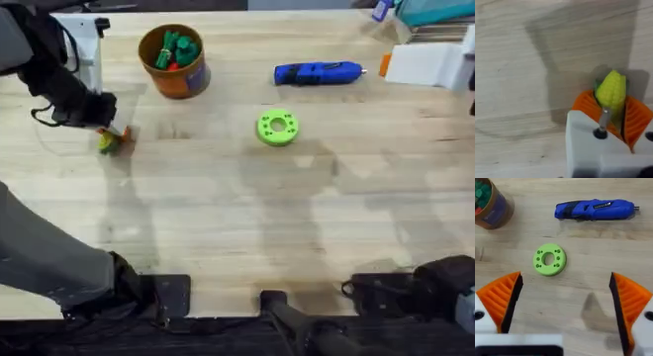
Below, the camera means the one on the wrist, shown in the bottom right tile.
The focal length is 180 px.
Query: Can you tell how far the screwdriver at pixel (595, 210) is from the camera? No need to be exact. Write numbers in words.
Result: Forty-six centimetres.
Query: Measure longest side of the screwdriver at pixel (595, 210). No need to be exact. Write numbers in words.
Result: Twenty-one centimetres.
Query: For a two-finger grasp, how wide is the screwdriver at pixel (595, 210)? No need to be exact. Write numbers in words.
Result: Five centimetres.
